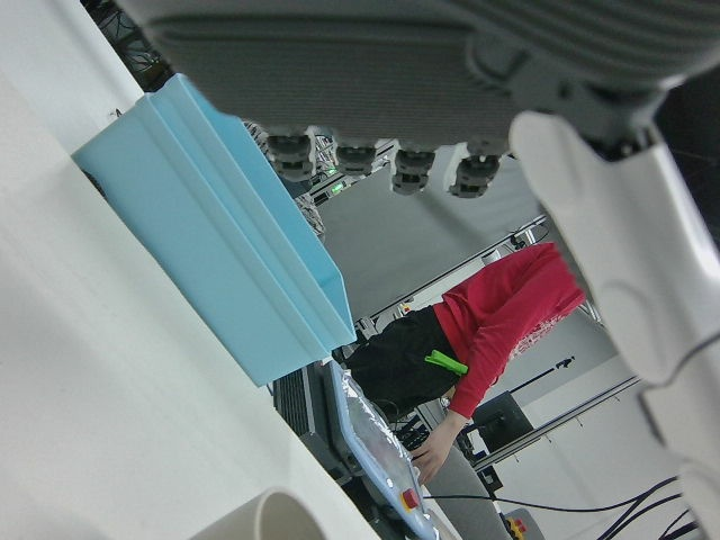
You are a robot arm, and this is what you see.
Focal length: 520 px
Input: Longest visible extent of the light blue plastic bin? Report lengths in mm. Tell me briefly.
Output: 304 mm, roughly.
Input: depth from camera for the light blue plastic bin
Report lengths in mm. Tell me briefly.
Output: About 478 mm.
